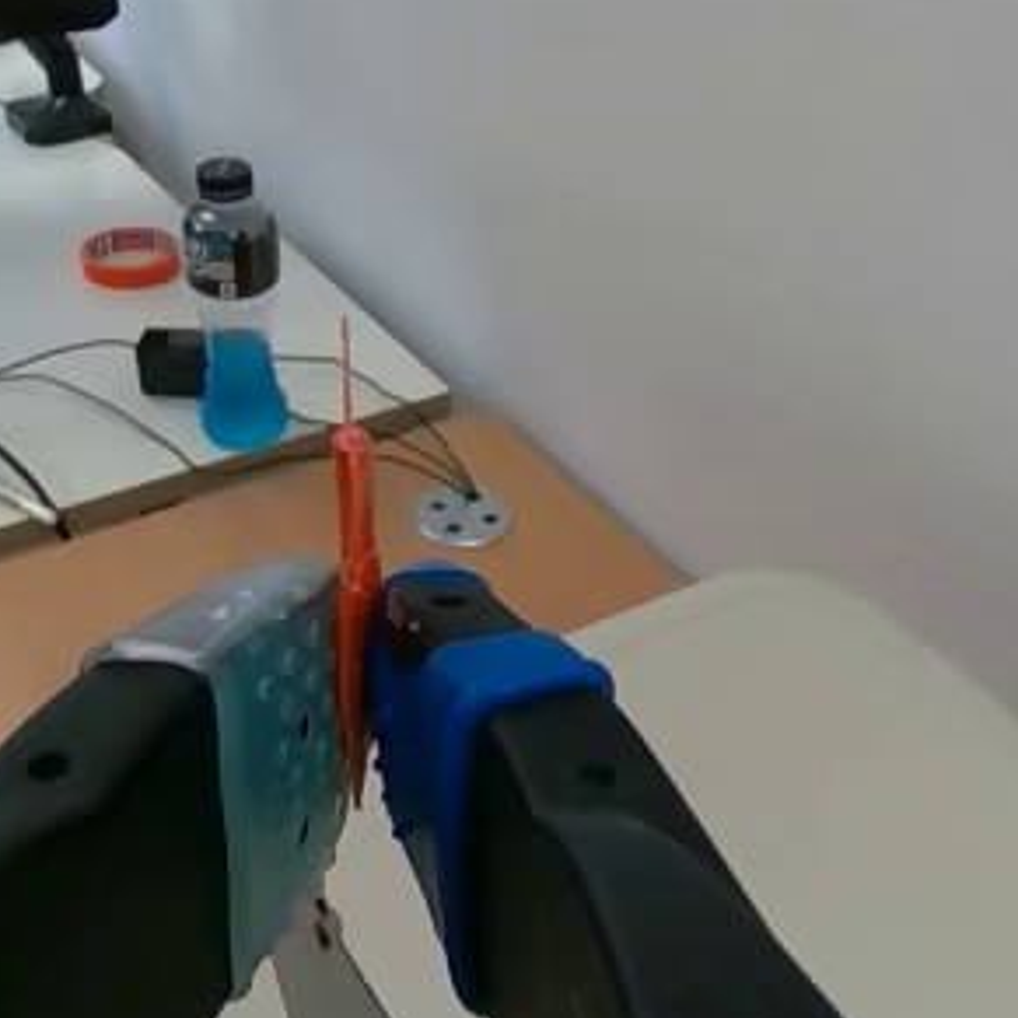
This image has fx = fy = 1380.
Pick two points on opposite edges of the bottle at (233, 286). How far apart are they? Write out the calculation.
Physical span ~ 22.8 cm
Endpoints: (226, 158), (243, 448)
Span in the image = sqrt((243 - 226)**2 + (448 - 158)**2) = 290 px
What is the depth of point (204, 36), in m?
1.409
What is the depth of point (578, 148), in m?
0.940
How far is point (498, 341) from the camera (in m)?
1.109
